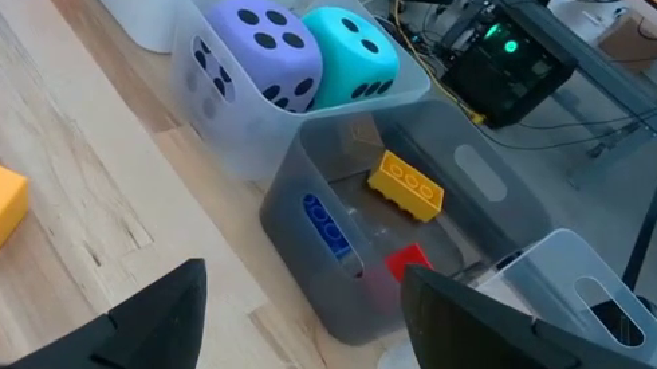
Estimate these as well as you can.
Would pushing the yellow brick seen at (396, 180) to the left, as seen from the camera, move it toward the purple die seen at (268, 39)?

yes

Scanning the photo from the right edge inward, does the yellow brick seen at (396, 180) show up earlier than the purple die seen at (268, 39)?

yes

